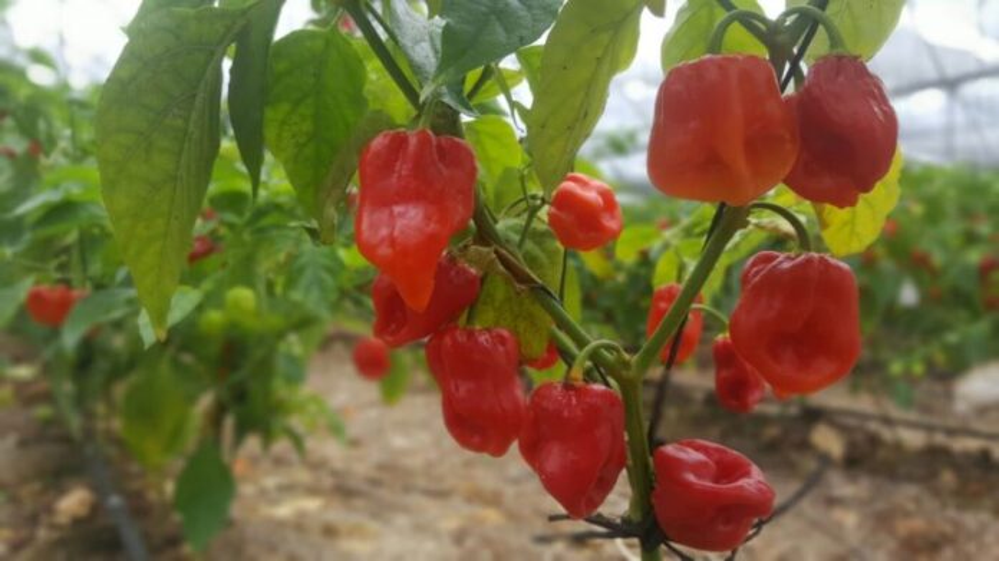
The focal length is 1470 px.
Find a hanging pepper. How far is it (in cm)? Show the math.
Location: (412, 205)
Edge pixels: (402, 299), (424, 131)
Apparent size = √((424 − 402)² + (299 − 131)²) = 169 px
Physical size ≈ 5.2 cm
Distance = focal length × physical size ÷ apparent size = 1470 × 5.2 ÷ 169 = 45.2 cm
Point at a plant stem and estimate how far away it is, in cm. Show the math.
Location: (689, 289)
Edge pixels: (635, 376), (742, 207)
Apparent size = √((742 − 635)² + (376 − 207)²) = 200 px
Physical size ≈ 6.5 cm
Distance = focal length × physical size ÷ apparent size = 1470 × 6.5 ÷ 200 = 47.8 cm
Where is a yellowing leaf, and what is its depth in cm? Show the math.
Location: (860, 215)
Edge pixels: (830, 247), (902, 159)
Apparent size = √((902 − 830)² + (247 − 159)²) = 114 px
Physical size ≈ 4.1 cm
Distance = focal length × physical size ÷ apparent size = 1470 × 4.1 ÷ 114 = 52.9 cm
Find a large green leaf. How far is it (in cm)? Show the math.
Location: (315, 112)
Edge pixels: (315, 30), (320, 225)
Apparent size = √((320 − 315)² + (225 − 30)²) = 195 px
Physical size ≈ 6.5 cm
Distance = focal length × physical size ÷ apparent size = 1470 × 6.5 ÷ 195 = 49.0 cm
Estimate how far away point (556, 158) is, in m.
0.453
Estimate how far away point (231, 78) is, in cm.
46.4
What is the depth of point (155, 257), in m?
0.469
